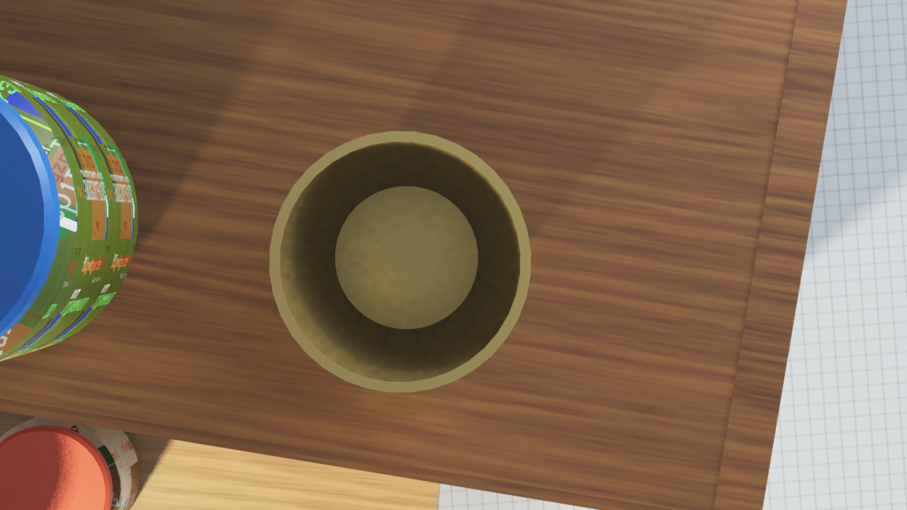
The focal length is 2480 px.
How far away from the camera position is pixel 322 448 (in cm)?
79.0

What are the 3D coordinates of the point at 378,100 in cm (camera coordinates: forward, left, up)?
(78.9, 2.4, 4.9)

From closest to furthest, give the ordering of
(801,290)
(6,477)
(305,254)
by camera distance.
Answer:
(305,254) → (6,477) → (801,290)

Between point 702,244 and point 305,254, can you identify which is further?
point 702,244

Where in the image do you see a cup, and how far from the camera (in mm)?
(400, 261), 786 mm

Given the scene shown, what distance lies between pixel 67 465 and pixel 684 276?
542 mm

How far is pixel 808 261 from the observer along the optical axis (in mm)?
1351

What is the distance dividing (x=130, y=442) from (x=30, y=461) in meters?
0.102

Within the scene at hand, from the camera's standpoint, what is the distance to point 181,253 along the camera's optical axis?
2.590 ft

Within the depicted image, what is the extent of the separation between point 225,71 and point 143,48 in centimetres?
2.7

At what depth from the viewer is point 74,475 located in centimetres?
125.0

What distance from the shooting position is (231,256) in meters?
0.790

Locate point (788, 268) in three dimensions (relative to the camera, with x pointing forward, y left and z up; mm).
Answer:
(789, -107, -4)

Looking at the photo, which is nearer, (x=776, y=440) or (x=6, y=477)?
(x=6, y=477)

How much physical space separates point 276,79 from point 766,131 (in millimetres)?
157

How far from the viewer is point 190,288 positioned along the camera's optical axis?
79.0 cm

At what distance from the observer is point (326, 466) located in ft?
4.434

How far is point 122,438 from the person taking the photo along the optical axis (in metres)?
1.327
